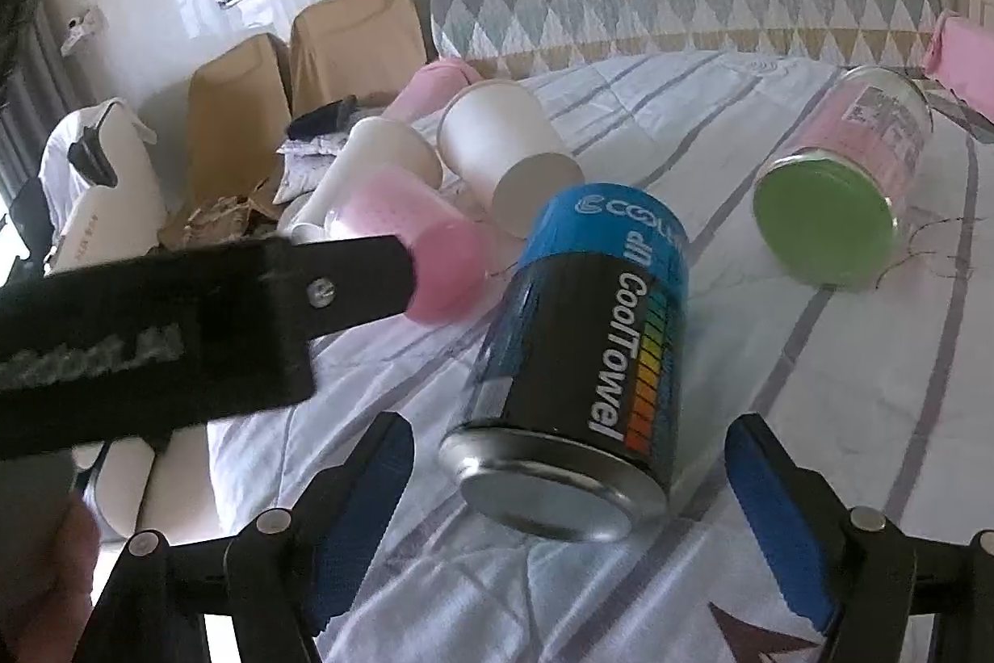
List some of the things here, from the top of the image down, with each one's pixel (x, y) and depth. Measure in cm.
1. pink cloth: [429, 89]; 107.5 cm
2. brown chair: [239, 117]; 144.7 cm
3. white paper cup: [495, 135]; 24.9 cm
4. white paper cup: [375, 143]; 26.8 cm
5. pink can with green lid: [828, 202]; 17.1 cm
6. black and blue can: [565, 428]; 11.2 cm

